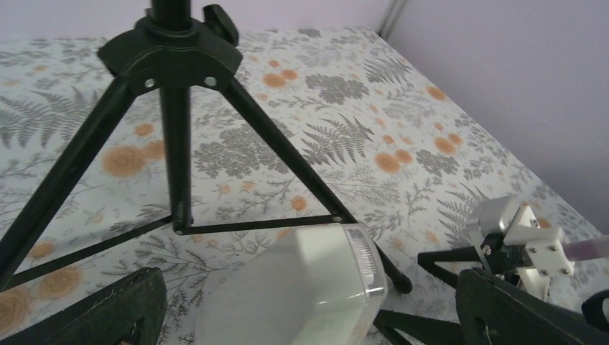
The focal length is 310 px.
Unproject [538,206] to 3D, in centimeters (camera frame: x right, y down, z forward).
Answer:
(39.6, 6.0, 52.3)

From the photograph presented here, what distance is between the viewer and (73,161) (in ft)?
0.506

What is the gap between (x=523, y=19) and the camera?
1.907 feet

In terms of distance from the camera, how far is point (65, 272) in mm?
276

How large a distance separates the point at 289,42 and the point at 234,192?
397 mm

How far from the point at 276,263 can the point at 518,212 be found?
0.538 ft

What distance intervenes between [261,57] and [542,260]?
1.734ft

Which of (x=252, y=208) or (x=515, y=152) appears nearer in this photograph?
(x=252, y=208)

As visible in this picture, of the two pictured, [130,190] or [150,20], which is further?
[130,190]

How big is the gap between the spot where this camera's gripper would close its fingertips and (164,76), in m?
0.129

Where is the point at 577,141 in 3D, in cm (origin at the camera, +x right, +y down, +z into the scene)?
(49.6, -5.5, 56.3)

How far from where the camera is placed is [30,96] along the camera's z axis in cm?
38.3

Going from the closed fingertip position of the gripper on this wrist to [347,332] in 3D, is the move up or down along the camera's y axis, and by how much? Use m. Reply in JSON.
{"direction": "down", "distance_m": 0.036}

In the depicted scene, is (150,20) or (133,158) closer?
(150,20)

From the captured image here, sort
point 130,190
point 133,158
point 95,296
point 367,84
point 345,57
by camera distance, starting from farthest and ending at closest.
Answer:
1. point 345,57
2. point 367,84
3. point 133,158
4. point 130,190
5. point 95,296

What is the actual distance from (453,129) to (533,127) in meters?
0.165

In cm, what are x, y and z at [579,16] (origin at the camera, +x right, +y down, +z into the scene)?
(46.0, -26.1, 51.9)

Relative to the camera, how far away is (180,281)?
0.976 ft

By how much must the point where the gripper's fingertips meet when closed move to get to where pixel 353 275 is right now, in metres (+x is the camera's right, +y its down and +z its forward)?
(0.018, 0.010, 0.036)

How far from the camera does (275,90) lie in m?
0.527

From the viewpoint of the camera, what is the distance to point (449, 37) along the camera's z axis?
701 mm

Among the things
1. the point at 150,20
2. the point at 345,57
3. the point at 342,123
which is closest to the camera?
the point at 150,20

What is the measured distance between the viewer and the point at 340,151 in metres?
0.476

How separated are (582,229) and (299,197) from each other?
1.614 ft

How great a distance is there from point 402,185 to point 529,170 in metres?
0.307

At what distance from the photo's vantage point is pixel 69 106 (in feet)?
1.282

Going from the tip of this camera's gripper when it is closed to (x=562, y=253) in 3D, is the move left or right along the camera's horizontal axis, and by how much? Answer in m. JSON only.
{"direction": "right", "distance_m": 0.134}
